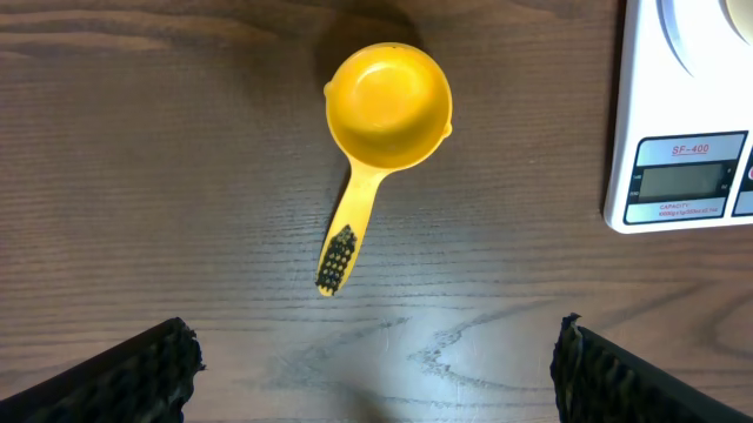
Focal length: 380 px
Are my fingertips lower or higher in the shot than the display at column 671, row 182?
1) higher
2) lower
2) lower
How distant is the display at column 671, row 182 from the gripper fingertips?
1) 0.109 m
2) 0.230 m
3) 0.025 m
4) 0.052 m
2) 0.230 m
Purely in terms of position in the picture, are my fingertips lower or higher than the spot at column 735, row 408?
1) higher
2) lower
1) higher
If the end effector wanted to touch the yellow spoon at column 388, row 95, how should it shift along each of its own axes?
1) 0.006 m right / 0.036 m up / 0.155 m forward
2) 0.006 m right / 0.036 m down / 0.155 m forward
1) 0.006 m right / 0.036 m up / 0.155 m forward
